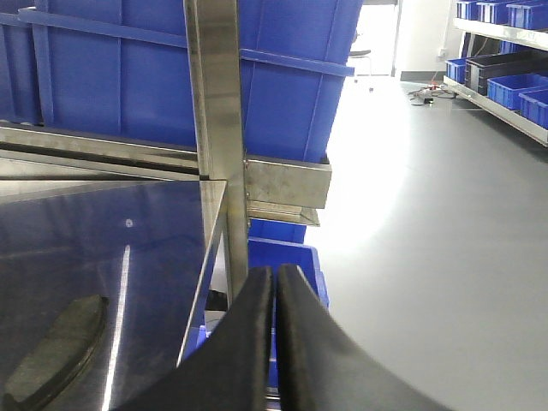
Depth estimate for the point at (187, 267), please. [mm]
Approximately 408 millimetres.
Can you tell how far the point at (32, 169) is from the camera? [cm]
It's 60 centimetres away.
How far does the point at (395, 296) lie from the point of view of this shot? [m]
Depth: 1.88 metres.
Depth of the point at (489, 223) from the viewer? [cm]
The camera is 244 centimetres from the point at (489, 223).
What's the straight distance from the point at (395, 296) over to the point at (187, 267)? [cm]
It's about 164 centimetres.
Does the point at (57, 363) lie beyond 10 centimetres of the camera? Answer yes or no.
Yes.
